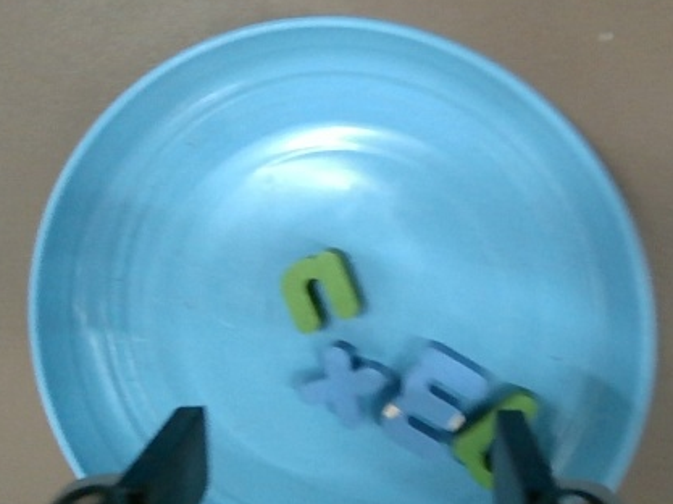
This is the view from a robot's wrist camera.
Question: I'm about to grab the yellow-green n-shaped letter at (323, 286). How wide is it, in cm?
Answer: ~2.5 cm

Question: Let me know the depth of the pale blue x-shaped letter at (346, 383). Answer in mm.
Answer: ~213 mm

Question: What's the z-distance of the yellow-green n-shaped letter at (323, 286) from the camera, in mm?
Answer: ~214 mm

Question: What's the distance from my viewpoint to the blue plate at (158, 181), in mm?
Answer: ~208 mm

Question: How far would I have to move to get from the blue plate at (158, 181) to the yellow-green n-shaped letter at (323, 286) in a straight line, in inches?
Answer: ~2.6 in

